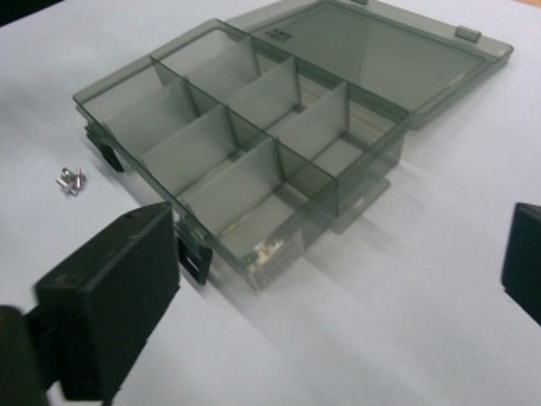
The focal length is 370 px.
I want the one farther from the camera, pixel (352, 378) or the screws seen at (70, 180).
the screws seen at (70, 180)

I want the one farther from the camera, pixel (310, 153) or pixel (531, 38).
pixel (531, 38)

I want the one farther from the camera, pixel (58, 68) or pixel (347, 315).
pixel (58, 68)

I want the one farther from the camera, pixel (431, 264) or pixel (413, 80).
pixel (413, 80)

